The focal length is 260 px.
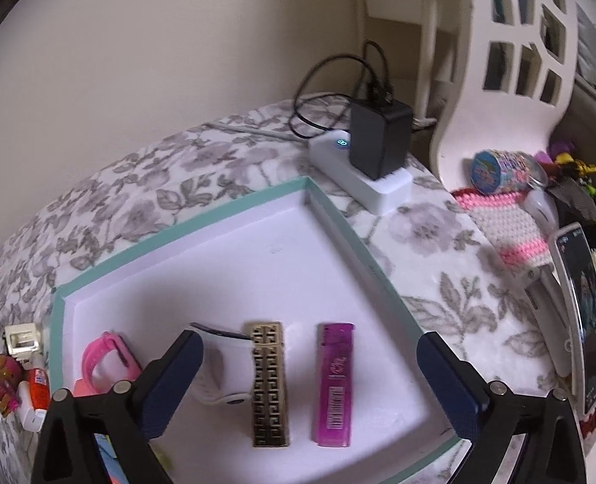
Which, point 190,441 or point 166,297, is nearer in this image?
point 190,441

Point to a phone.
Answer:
(584, 310)

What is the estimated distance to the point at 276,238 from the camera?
0.22 m

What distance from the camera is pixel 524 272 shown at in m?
0.18

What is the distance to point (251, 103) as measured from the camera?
0.43m

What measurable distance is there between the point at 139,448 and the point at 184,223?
0.623 feet

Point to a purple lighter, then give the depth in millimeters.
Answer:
(333, 385), 133 millimeters

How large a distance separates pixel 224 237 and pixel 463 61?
0.28 metres

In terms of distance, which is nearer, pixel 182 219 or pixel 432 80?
pixel 182 219

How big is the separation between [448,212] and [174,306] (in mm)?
264

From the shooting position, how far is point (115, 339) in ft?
0.50

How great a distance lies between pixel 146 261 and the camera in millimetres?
210

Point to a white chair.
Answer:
(509,58)

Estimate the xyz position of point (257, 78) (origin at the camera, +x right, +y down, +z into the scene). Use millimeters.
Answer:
(-77, -303, 402)

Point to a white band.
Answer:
(219,364)

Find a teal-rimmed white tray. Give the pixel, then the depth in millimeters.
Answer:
(186,230), 210 millimeters

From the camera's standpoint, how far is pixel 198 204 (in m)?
0.26

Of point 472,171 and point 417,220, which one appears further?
point 472,171

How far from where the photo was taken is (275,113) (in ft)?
1.28

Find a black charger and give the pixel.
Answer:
(370, 159)

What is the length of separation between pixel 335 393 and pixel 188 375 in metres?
0.09

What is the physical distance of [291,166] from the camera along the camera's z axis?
11.14 inches

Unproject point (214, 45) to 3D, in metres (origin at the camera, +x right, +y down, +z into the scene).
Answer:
(-0.147, -0.344, 0.334)
